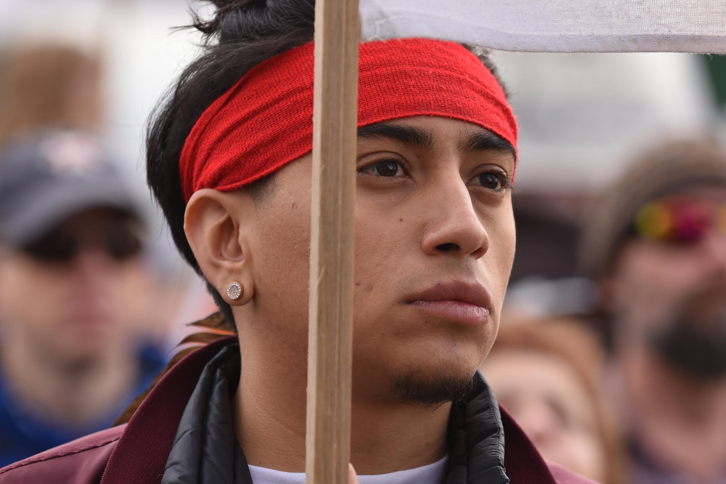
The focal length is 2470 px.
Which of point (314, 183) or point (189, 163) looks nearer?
point (314, 183)

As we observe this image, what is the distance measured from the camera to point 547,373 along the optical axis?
29.0ft

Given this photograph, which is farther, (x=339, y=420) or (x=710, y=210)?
(x=710, y=210)

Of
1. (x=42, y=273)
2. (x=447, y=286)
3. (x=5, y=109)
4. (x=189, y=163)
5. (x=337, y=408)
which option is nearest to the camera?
(x=337, y=408)

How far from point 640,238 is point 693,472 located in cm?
130

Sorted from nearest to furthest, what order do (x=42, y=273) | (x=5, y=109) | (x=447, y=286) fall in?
(x=447, y=286), (x=42, y=273), (x=5, y=109)

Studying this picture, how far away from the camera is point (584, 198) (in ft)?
74.1

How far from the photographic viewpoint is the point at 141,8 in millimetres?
19198

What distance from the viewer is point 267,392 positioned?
4958 mm

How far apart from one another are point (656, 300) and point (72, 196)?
2719mm

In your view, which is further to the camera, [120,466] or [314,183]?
[120,466]

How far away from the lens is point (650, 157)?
11462mm

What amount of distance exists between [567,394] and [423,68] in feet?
13.4

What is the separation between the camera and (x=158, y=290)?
51.4 ft

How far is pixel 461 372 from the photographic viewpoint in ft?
14.9

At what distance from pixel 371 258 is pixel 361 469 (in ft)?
1.77

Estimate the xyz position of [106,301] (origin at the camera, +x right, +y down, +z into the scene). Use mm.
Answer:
(-998, 231, 9621)

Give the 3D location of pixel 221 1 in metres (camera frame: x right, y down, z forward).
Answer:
(-0.31, -0.54, 5.49)

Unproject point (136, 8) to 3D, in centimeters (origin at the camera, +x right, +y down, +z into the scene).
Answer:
(-174, -180, 1898)

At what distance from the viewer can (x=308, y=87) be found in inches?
193

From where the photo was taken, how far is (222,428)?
485 cm

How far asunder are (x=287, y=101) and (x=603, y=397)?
5.32m

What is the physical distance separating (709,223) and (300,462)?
6.10m
